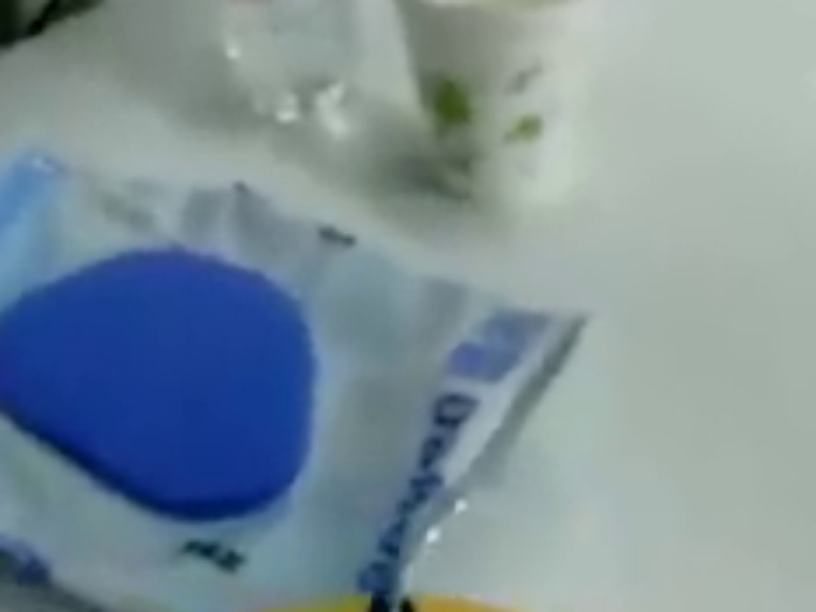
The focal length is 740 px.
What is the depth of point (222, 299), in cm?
20.4
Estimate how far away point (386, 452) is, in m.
0.162
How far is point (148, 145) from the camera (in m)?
0.335
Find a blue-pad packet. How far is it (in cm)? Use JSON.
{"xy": [432, 365], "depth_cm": 17.7}
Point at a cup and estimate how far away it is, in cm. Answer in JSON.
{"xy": [502, 15], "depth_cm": 21.2}
